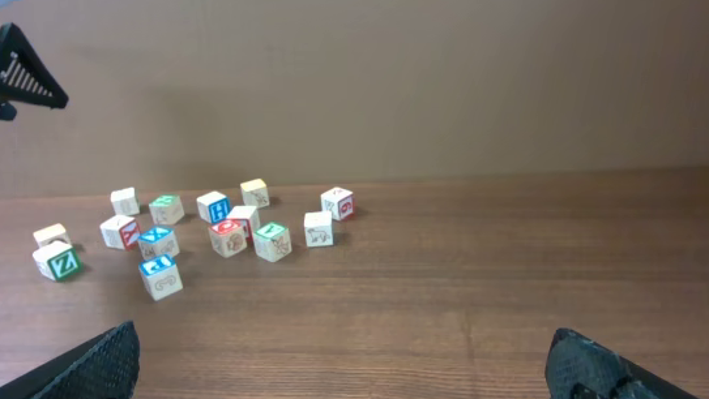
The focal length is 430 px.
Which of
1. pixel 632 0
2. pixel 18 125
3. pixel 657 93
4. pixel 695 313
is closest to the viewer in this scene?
pixel 695 313

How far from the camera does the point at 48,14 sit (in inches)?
21.39

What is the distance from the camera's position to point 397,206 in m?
0.553

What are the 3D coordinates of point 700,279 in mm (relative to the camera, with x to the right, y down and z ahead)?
(310, 72, 385)

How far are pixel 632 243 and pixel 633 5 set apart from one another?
29.0 cm

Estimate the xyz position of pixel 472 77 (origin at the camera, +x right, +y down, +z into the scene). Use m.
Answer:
(0.154, -0.161, 0.558)

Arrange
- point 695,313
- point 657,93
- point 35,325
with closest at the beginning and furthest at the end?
point 695,313 < point 35,325 < point 657,93

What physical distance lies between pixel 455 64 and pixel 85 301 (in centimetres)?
50.7

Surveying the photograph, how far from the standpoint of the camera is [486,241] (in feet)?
1.519

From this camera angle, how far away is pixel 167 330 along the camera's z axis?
14.67 inches

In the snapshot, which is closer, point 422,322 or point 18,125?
point 422,322

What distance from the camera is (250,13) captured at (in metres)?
0.532

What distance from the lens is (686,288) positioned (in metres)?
0.376

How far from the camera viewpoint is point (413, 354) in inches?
13.07

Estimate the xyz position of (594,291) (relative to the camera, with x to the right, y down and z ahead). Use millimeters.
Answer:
(213, 82, 381)

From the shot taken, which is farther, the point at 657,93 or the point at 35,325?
the point at 657,93

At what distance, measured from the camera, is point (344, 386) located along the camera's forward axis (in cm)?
30.9

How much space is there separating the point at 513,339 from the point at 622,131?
39.8 cm

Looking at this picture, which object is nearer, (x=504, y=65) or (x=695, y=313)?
(x=695, y=313)

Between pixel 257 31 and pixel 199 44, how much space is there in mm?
83

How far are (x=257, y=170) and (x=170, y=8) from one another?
0.804 ft

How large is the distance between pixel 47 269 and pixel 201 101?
0.930 ft

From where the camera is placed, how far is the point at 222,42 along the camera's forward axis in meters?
0.551
